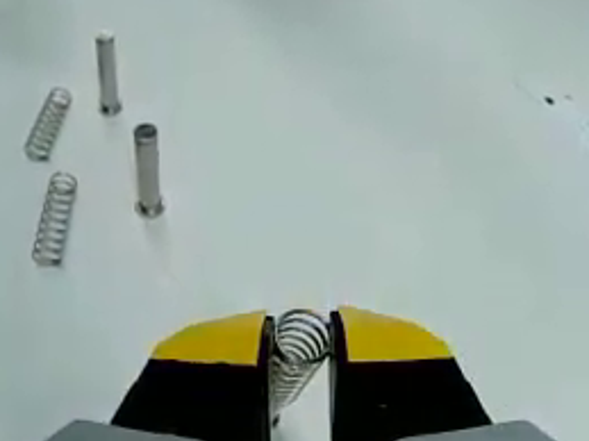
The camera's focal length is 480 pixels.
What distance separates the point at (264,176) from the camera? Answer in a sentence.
The distance between the lens and the point at (264,176) is 0.285 meters.
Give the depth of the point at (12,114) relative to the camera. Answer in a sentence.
Seen from the camera, the point at (12,114) lies at a depth of 0.271 meters.
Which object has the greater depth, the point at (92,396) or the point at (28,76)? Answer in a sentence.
Of the point at (92,396) and the point at (28,76), the one farther from the camera is the point at (28,76).
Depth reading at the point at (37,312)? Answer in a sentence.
From the lens, the point at (37,312) is about 0.205 meters away.
